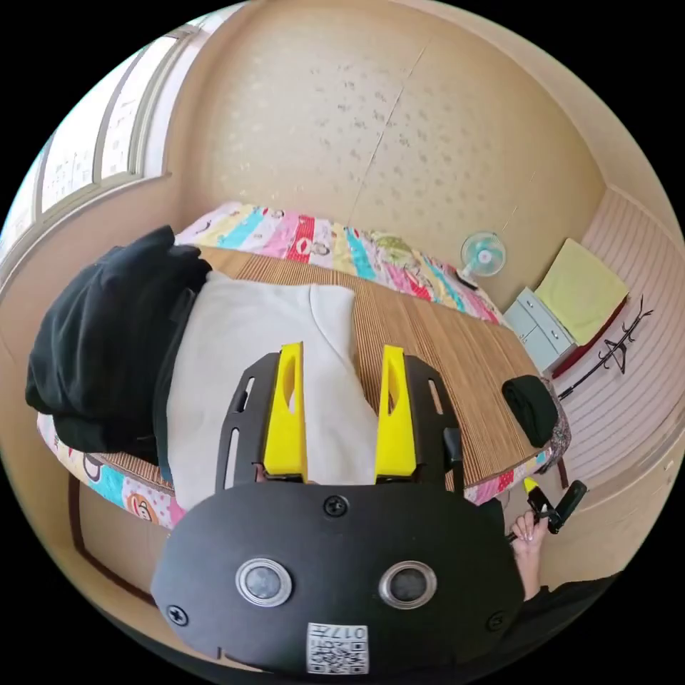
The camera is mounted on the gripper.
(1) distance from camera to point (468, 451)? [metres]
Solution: 0.436 m
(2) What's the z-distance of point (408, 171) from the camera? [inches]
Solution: 39.4 in
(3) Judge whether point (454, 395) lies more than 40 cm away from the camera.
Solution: Yes
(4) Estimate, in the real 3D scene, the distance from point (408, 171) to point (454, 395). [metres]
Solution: 1.406 m
